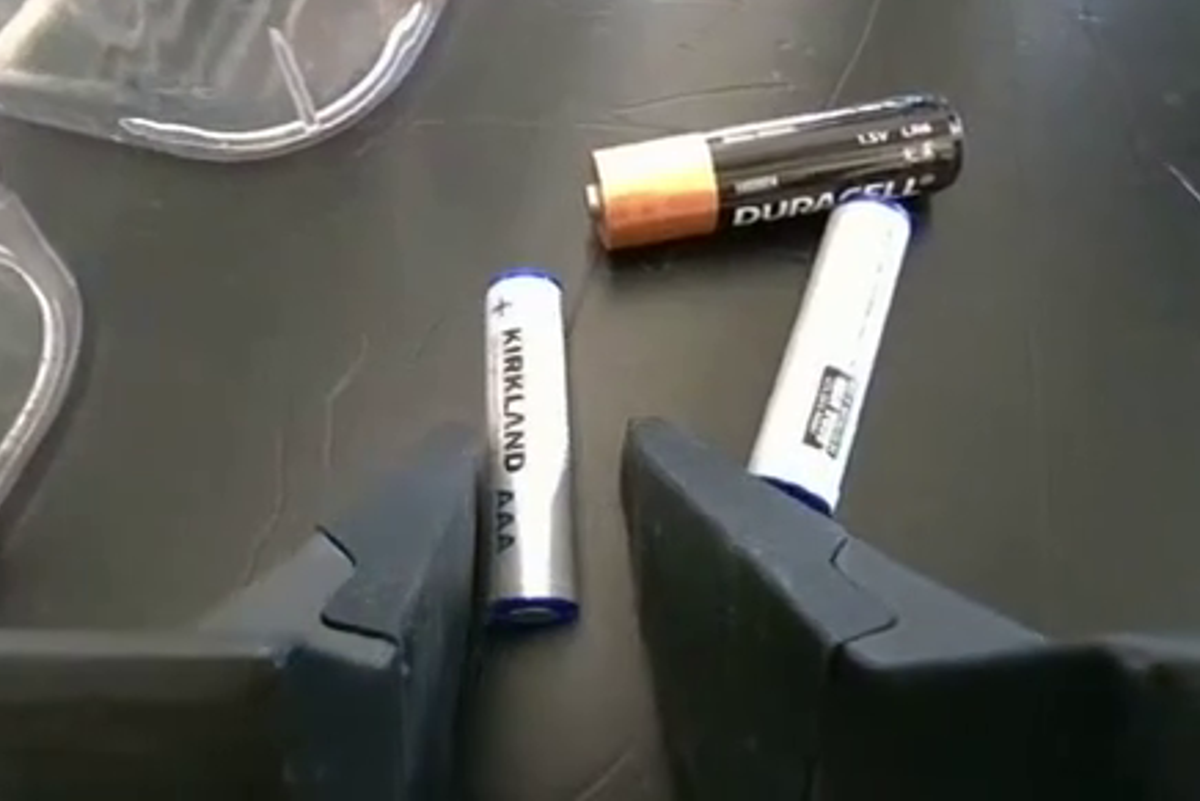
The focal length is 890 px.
### As the camera sees it, on which side, right or left, is the copper-topped black battery seen at (772, 183) free to be touched without a sideways swipe also catching the white Kirkland battery seen at (518, 444)?
a) right
b) left
a

### If this photo were rotated a full 360 degrees, would the copper-topped black battery seen at (772, 183) end up to the right or left of the white Kirkland battery seen at (518, 444)?
a) right
b) left
a

